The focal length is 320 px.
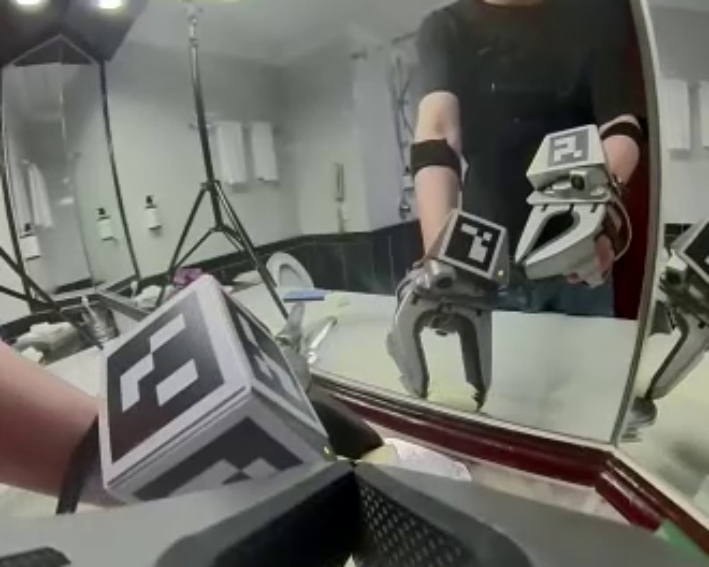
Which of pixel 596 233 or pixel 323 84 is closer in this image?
pixel 596 233

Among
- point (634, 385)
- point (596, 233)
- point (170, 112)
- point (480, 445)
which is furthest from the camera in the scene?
point (170, 112)

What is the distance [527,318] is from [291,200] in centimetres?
178.4

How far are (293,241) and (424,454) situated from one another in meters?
1.990

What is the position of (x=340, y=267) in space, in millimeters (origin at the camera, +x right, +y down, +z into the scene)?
(-95, -109, 2183)

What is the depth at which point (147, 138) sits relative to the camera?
138.9 centimetres

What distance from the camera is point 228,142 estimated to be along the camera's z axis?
172.0 cm

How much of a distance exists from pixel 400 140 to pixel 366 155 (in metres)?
0.446

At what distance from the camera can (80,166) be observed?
3.977ft

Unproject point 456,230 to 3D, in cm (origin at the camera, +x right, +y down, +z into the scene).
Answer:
(10.8, -5.6, 33.1)

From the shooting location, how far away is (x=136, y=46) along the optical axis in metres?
1.243

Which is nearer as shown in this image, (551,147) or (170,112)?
(551,147)

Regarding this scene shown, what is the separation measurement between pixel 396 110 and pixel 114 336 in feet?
7.063

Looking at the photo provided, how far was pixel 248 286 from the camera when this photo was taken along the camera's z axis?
4.607ft

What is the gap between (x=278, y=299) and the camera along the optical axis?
2.801 feet

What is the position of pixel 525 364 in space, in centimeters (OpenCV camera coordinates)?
(30.9, 14.5, 53.3)

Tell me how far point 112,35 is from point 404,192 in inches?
76.75

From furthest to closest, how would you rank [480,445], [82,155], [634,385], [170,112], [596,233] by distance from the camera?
[170,112]
[82,155]
[596,233]
[480,445]
[634,385]

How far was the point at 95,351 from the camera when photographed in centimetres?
83.4

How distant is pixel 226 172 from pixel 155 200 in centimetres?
44.9

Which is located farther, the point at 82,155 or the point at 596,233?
the point at 82,155

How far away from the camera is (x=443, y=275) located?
1.051 ft

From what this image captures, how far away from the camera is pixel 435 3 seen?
1.551 m
